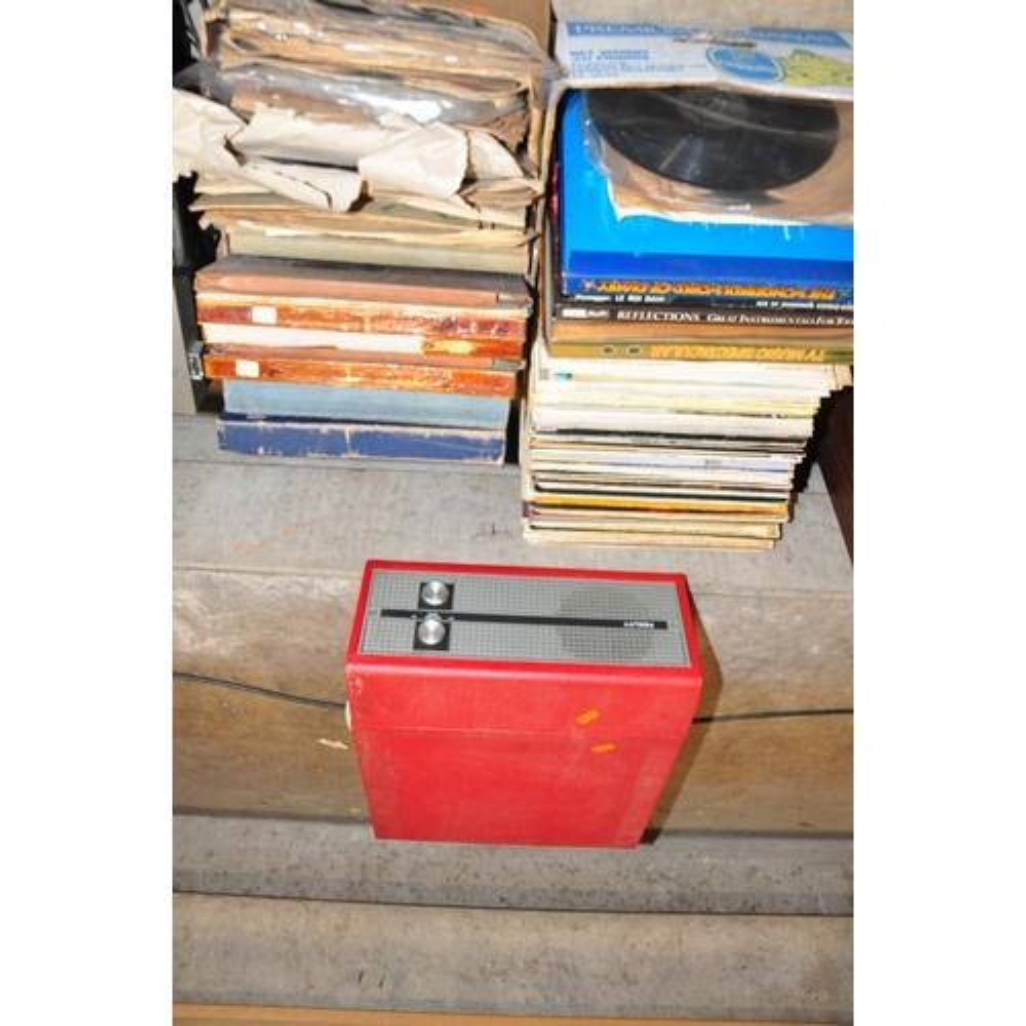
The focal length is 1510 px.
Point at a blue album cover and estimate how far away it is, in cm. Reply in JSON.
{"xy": [680, 241], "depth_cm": 148.7}
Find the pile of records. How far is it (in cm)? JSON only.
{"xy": [688, 317], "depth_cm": 152.9}
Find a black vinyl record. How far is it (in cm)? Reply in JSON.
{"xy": [717, 134], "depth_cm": 156.0}
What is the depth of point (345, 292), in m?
1.605
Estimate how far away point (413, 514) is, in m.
1.773
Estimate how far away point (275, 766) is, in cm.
199.3
